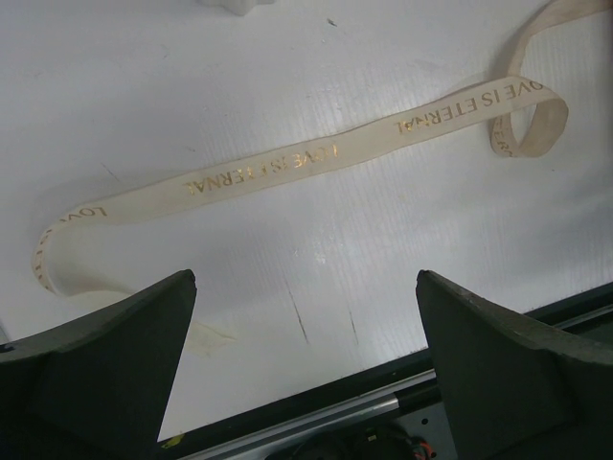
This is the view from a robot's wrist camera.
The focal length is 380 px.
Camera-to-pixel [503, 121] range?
288 millimeters
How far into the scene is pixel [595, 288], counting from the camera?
338 millimeters
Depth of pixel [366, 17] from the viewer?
258 millimeters
